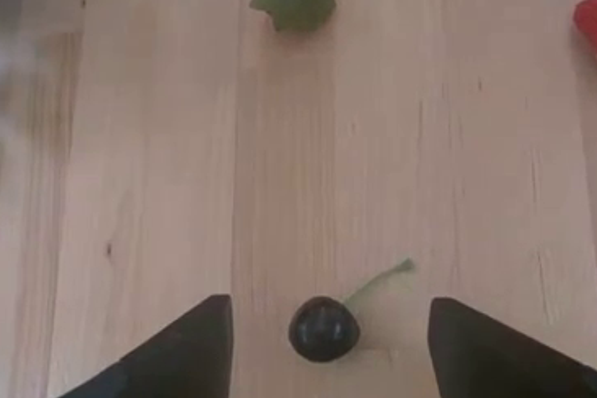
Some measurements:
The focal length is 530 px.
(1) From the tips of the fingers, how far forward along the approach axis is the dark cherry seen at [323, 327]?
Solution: 3.0 inches
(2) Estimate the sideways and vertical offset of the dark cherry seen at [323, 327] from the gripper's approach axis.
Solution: 0.2 inches to the right, 1.6 inches down
